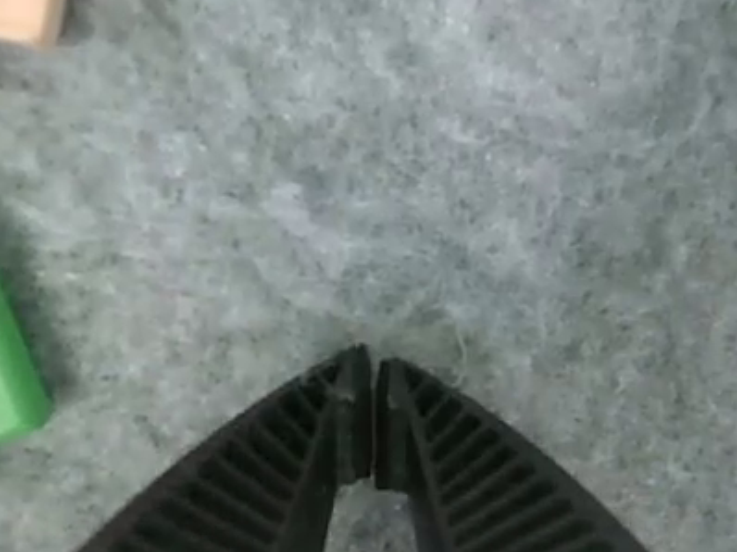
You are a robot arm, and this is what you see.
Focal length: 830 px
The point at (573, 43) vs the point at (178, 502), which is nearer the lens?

The point at (178, 502).

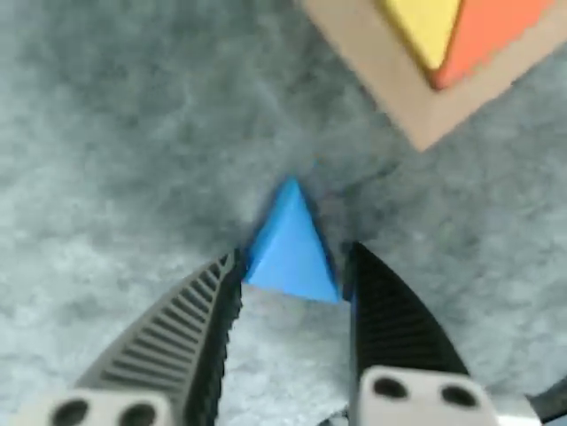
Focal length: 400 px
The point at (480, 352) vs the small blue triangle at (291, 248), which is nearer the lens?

The small blue triangle at (291, 248).

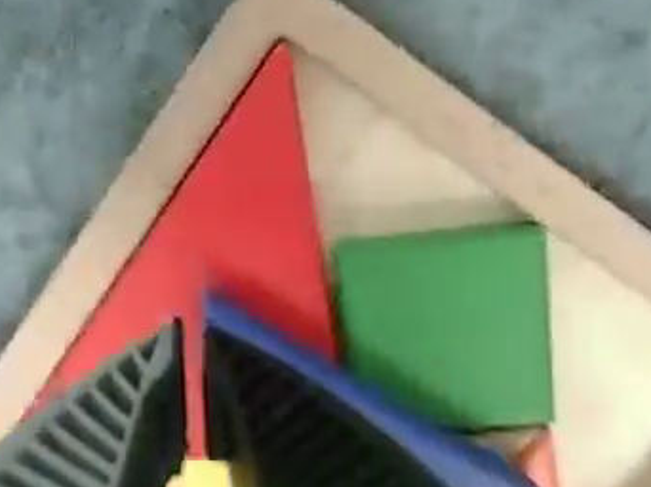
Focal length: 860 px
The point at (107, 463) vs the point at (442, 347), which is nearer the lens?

The point at (107, 463).

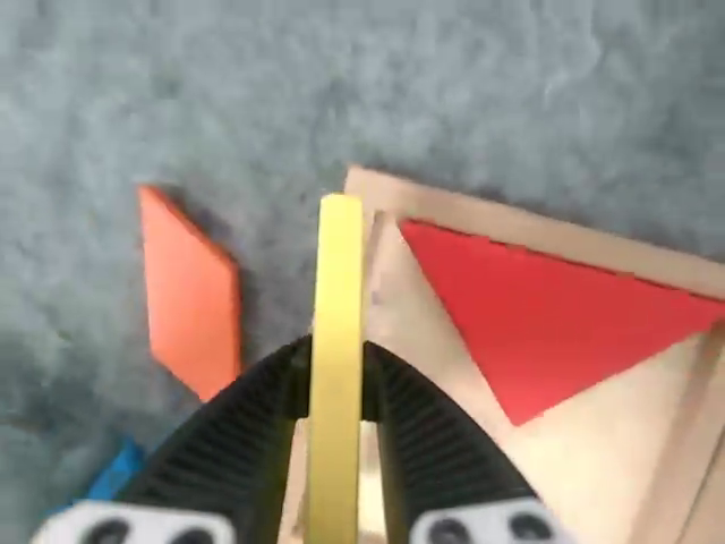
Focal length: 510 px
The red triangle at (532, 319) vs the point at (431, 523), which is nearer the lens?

The point at (431, 523).

